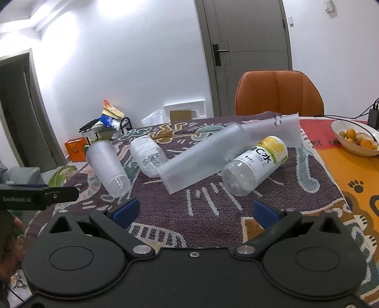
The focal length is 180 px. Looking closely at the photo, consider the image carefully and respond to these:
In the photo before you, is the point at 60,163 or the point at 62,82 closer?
the point at 62,82

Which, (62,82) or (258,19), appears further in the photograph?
(62,82)

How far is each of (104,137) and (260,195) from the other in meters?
2.150

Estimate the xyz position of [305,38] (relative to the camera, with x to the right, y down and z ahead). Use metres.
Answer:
(0.911, -0.973, 0.970)

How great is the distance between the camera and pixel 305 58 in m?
1.093

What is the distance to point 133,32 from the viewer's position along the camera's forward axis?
1459mm

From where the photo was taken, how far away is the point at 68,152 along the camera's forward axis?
226.5 centimetres

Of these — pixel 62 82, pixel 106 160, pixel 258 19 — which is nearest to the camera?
pixel 106 160

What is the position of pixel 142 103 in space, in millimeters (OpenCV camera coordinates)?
(-583, -604, 1883)

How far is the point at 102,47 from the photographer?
1.558m

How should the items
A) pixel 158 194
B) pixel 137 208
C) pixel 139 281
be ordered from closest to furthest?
1. pixel 139 281
2. pixel 137 208
3. pixel 158 194

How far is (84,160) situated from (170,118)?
4.897 ft

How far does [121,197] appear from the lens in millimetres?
341

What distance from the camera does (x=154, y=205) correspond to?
12.12 inches

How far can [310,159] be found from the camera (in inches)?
11.85

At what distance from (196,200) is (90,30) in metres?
2.333

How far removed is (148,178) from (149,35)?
68.48 inches

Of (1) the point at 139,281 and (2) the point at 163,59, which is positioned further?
(2) the point at 163,59

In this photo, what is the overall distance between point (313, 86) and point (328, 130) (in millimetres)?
394

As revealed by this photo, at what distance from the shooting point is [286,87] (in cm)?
76.1

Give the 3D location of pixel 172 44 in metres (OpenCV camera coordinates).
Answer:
(-0.222, -1.141, 1.508)

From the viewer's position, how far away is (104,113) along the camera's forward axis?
1.859m

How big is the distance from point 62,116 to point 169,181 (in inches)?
108.11
